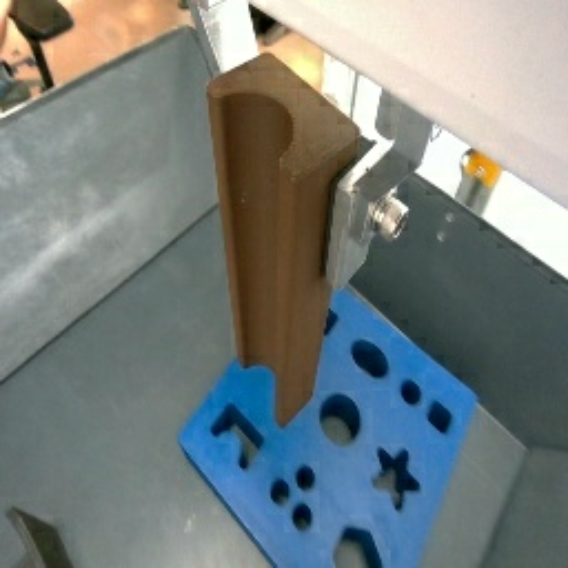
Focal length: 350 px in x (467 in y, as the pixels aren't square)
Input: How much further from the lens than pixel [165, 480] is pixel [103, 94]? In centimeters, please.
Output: 11.5 cm.
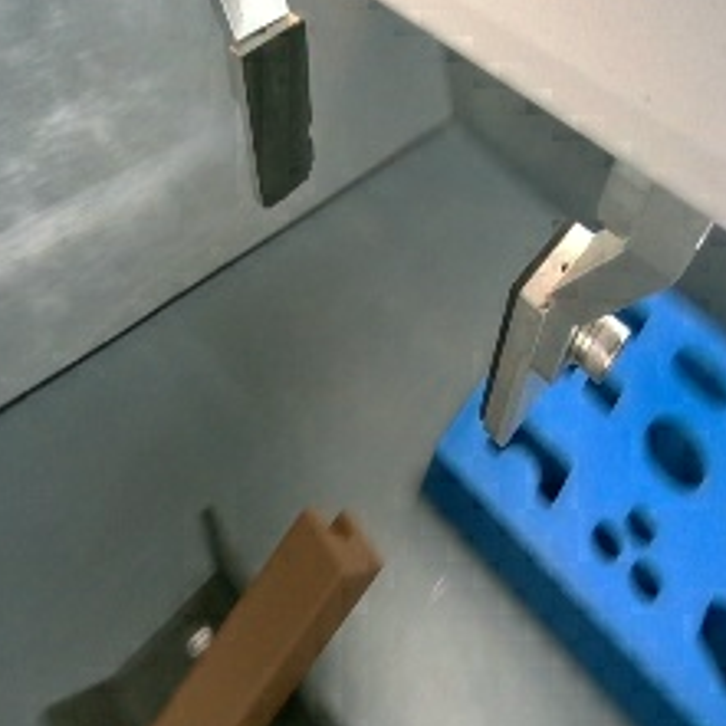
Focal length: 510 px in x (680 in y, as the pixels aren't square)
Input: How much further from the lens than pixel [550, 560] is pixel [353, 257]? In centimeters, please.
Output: 16.4 cm.
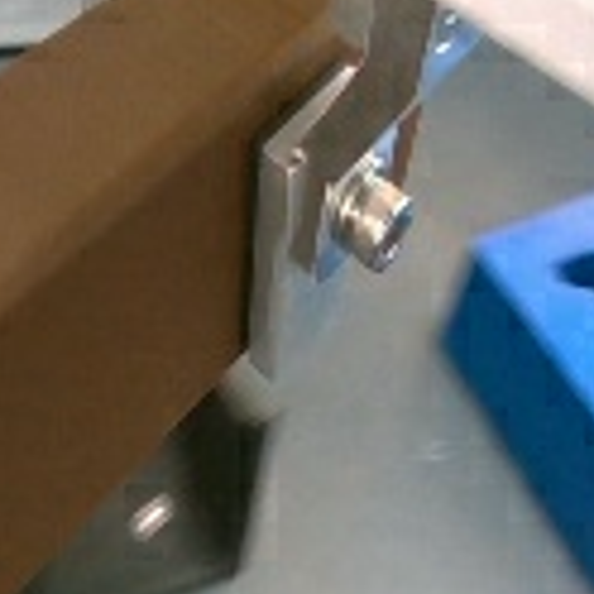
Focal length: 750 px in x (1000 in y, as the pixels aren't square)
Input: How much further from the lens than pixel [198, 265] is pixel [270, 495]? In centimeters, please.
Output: 19.2 cm.
